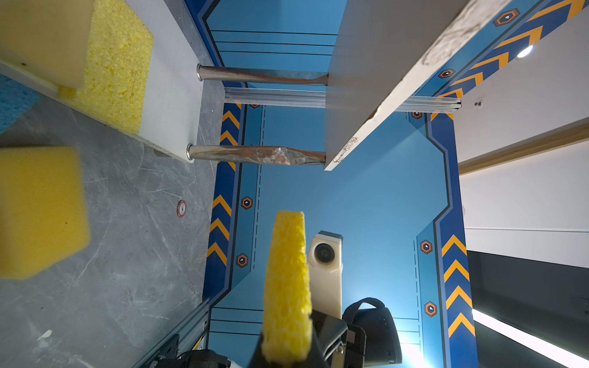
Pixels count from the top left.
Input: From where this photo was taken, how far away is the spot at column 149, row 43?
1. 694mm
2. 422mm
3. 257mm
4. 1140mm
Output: 3. 257mm
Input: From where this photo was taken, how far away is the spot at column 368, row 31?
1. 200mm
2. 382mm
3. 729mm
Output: 1. 200mm
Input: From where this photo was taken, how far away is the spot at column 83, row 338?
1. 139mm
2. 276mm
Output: 2. 276mm
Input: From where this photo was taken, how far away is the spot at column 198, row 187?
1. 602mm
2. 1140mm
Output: 1. 602mm
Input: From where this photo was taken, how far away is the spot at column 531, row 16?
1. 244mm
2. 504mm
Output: 2. 504mm
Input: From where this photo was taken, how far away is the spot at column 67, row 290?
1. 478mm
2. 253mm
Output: 2. 253mm
